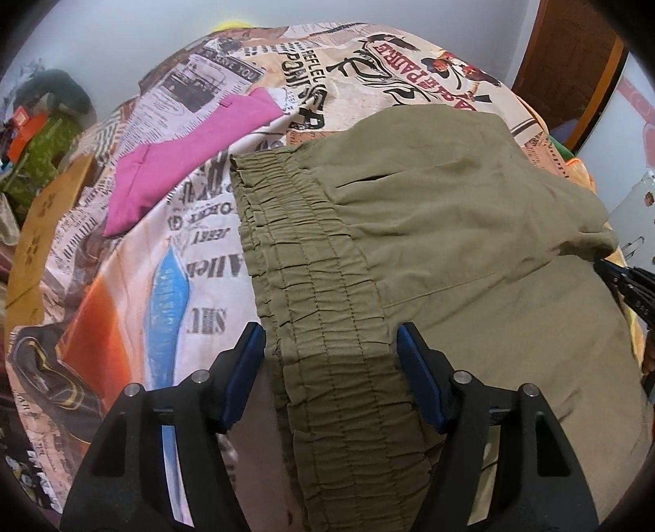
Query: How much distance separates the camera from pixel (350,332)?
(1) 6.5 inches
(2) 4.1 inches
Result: (2) 4.1 inches
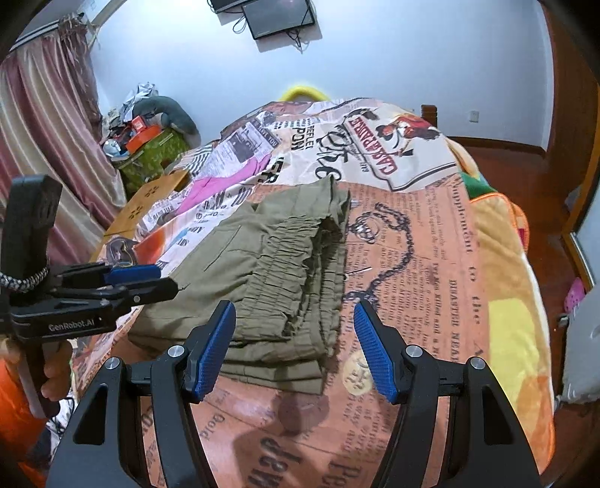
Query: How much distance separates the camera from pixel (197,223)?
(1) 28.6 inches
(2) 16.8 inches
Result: (2) 16.8 inches
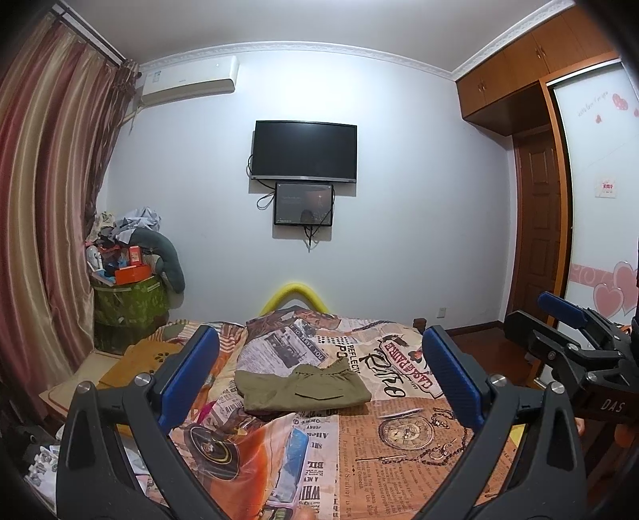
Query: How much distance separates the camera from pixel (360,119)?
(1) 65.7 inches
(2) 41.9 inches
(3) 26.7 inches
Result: (1) 65.7 inches
